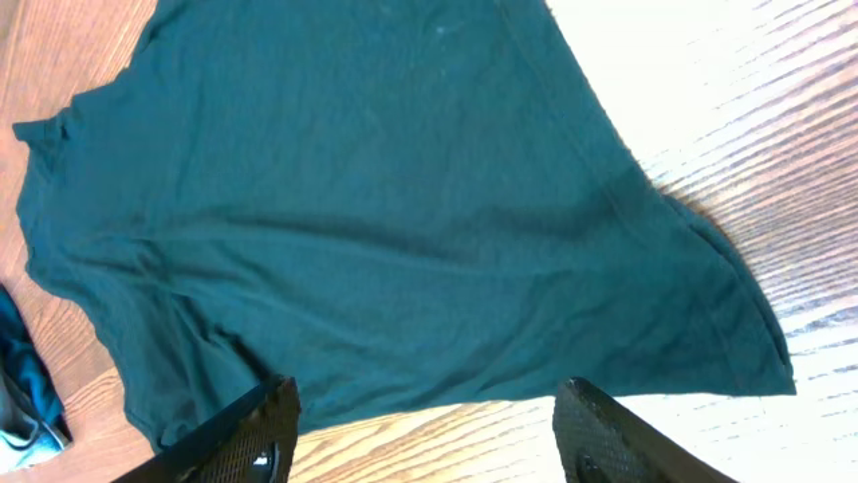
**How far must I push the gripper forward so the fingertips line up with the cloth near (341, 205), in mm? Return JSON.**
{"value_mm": 218}

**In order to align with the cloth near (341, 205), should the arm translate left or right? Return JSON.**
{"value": "left"}

